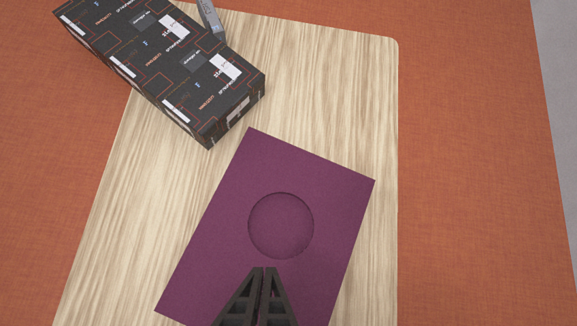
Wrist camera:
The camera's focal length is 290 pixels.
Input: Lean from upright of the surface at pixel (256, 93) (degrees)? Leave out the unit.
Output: 0
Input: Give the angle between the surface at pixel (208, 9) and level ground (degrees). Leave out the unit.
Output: 1
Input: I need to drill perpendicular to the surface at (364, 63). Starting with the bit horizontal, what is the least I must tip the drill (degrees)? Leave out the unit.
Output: 90
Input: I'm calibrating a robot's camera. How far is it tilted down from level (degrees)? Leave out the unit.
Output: 71
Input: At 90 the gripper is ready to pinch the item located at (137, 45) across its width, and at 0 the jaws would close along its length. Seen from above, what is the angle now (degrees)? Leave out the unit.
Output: 39
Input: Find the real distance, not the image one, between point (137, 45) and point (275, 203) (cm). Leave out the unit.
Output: 16
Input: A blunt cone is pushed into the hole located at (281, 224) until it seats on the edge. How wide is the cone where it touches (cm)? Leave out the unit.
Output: 5
